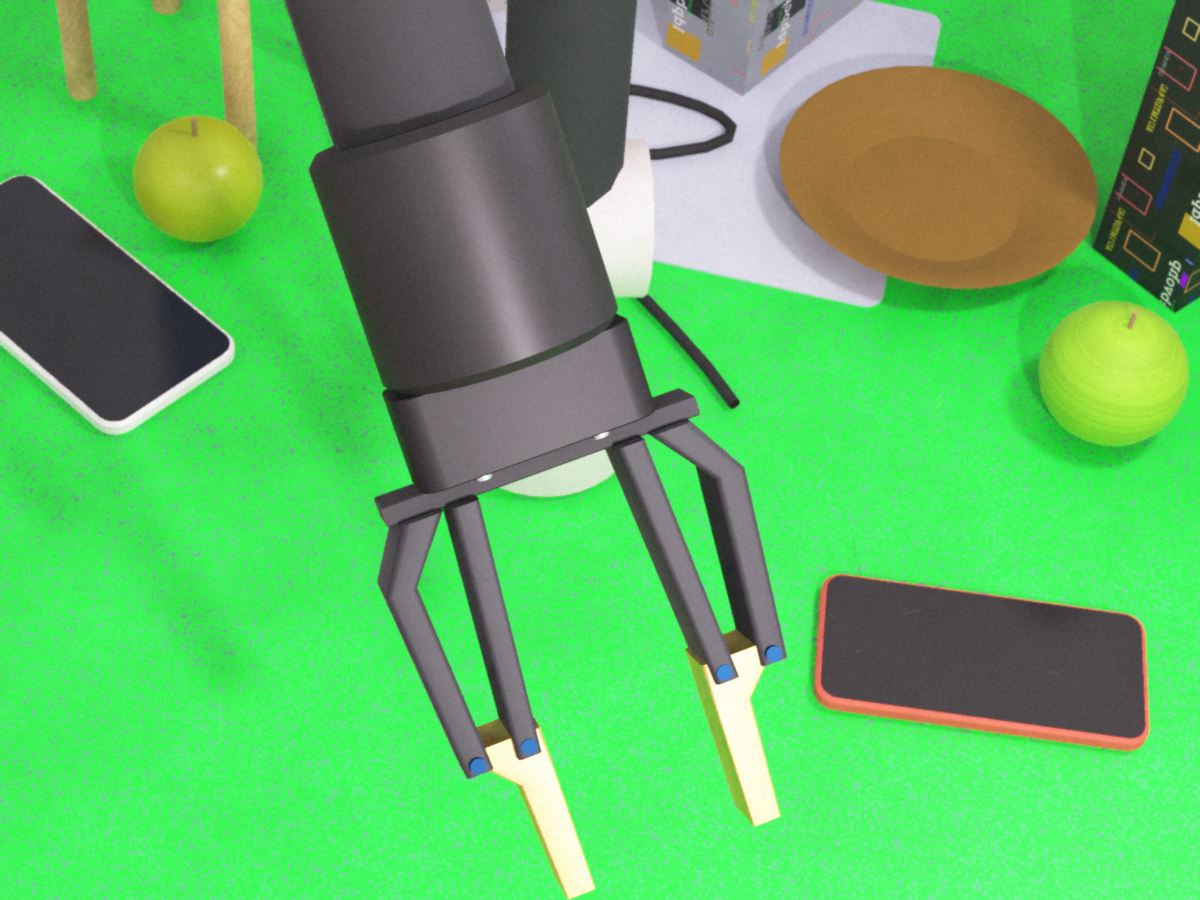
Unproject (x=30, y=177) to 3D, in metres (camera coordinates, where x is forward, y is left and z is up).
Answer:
(1.135, 0.278, 0.133)

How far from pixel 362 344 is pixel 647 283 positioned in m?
0.193

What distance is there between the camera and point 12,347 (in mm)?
1066

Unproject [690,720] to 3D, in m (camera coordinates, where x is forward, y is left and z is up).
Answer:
(0.972, -0.038, -0.113)

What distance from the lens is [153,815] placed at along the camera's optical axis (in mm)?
924

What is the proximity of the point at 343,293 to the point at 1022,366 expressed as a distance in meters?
0.327

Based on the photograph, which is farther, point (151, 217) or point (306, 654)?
point (151, 217)

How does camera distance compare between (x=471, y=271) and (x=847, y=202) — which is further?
(x=847, y=202)

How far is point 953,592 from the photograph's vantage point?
1015 millimetres

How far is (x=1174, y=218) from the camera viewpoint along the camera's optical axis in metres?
1.114

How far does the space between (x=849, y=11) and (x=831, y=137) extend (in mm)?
115

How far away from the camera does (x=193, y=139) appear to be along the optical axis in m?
1.091

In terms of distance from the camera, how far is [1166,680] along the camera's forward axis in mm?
1003

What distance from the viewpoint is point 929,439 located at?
108.1 centimetres

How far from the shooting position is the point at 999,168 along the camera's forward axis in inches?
47.07

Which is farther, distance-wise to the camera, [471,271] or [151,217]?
[151,217]

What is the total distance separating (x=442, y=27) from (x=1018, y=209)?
634mm
